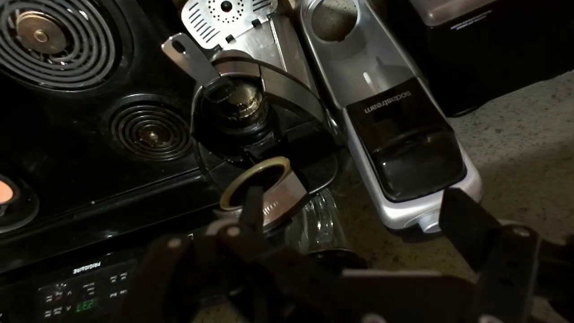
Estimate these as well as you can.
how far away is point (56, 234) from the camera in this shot 80.5 centimeters
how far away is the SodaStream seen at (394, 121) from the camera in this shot 34.7 centimeters
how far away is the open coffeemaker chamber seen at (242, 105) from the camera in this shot 40.7 centimeters
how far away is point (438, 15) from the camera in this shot 40.3 centimeters
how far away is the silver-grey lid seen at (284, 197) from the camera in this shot 28.7 centimeters
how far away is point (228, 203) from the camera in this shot 31.1 centimeters
